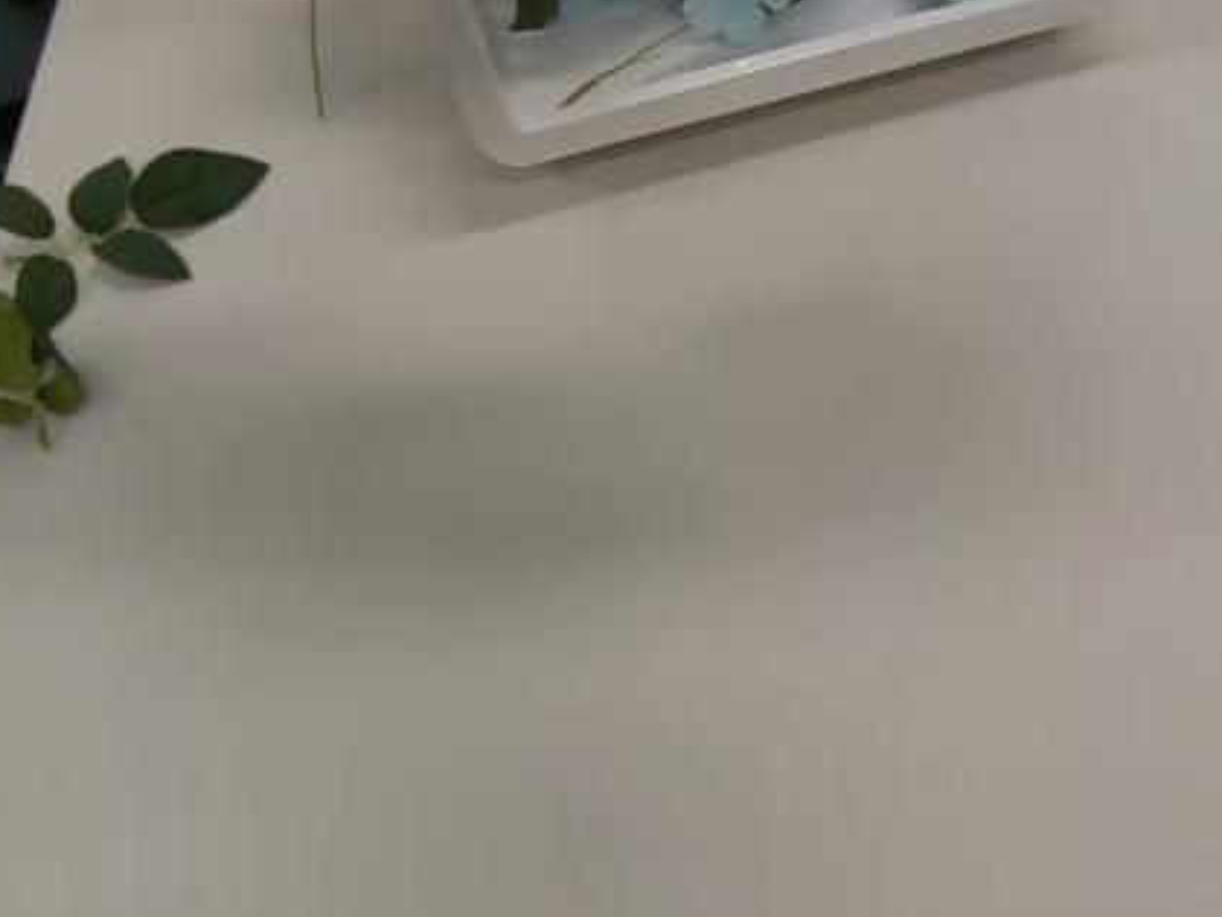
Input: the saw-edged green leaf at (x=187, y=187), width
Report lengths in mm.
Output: 64
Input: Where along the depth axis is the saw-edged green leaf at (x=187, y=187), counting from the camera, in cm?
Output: 62.2
